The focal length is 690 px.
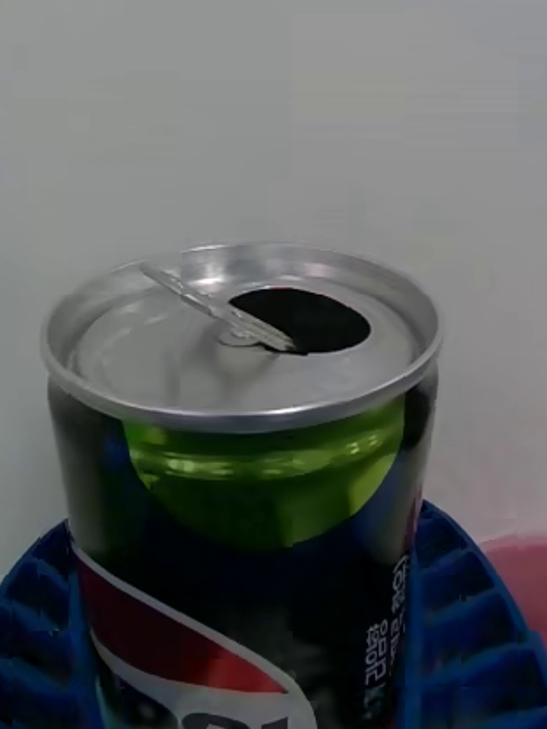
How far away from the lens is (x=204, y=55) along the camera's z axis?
153 mm

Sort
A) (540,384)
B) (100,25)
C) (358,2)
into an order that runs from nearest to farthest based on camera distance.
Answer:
(100,25), (358,2), (540,384)

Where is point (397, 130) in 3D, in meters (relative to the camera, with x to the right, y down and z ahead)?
(0.034, -0.065, 0.185)

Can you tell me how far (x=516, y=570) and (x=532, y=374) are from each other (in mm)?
100

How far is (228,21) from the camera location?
15.2 cm

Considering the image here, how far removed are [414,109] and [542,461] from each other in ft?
0.565

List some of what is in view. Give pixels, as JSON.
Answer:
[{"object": "aluminum can", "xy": [251, 559]}]

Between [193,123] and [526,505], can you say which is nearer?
[193,123]

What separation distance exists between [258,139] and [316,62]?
2.4 centimetres

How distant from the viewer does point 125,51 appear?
14.6 cm

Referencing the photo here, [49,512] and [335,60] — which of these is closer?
[335,60]

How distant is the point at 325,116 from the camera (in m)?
0.174

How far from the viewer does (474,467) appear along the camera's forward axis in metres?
0.276

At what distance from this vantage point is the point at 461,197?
0.677 ft

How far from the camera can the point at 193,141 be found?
0.163m

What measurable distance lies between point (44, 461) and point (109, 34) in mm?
112

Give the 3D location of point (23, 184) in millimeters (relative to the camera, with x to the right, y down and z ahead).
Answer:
(-57, -41, 152)

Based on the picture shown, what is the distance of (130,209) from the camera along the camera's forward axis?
0.541 ft
